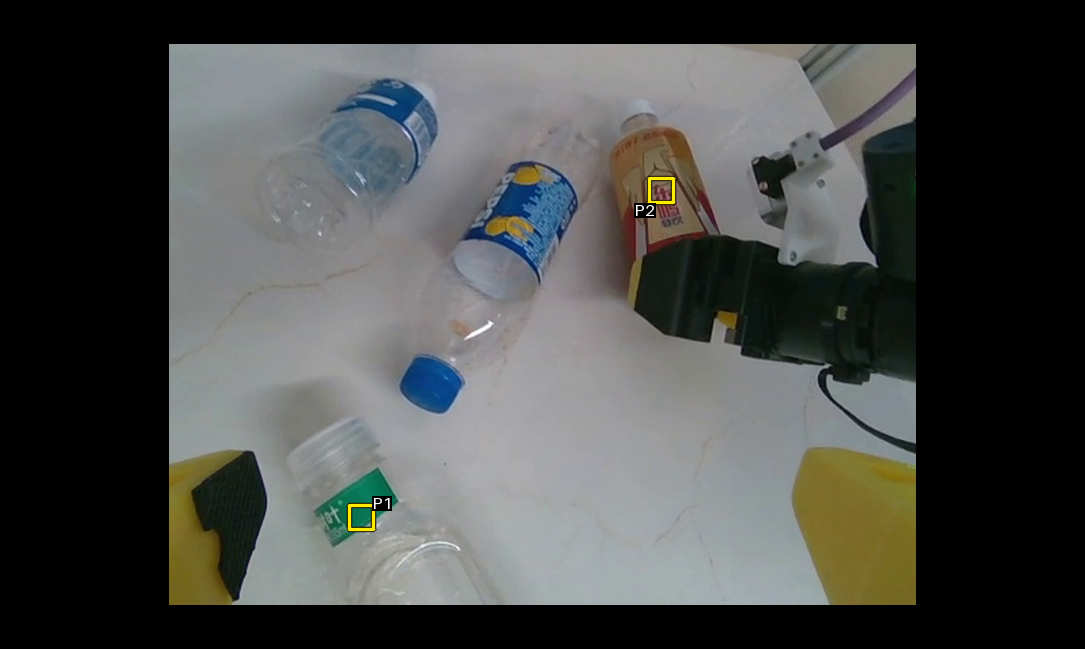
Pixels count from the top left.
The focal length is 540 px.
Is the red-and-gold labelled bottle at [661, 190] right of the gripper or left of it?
Right

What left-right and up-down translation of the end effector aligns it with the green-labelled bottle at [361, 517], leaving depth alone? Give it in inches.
Left: 2.8 inches, down: 4.9 inches

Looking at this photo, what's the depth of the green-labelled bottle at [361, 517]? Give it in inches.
9.2 inches

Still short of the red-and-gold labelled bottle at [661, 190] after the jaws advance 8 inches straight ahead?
Yes

